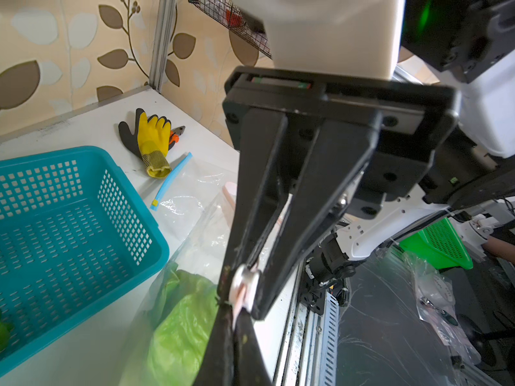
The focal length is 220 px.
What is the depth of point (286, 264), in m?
0.098
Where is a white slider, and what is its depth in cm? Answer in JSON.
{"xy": [245, 287], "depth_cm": 9.4}
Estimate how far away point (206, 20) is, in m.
0.662
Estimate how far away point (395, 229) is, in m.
0.386
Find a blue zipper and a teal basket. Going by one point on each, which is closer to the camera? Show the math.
Blue zipper: at (171, 180), depth ≈ 54.1 cm
Teal basket: at (42, 217), depth ≈ 39.9 cm
Compare the depths: 39.9 < 54.1
Closer to the camera: teal basket
